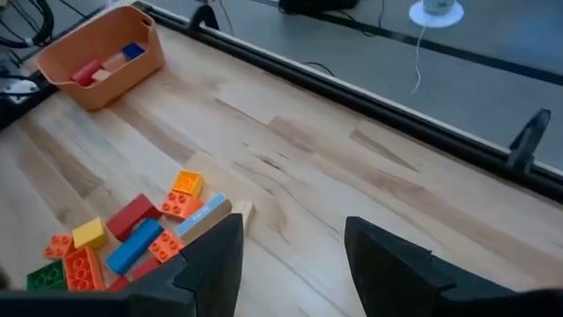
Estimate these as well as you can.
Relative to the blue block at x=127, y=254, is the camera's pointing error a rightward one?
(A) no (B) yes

B

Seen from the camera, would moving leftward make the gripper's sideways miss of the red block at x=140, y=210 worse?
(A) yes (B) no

B

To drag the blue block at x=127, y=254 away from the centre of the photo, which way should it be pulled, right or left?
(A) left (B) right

A

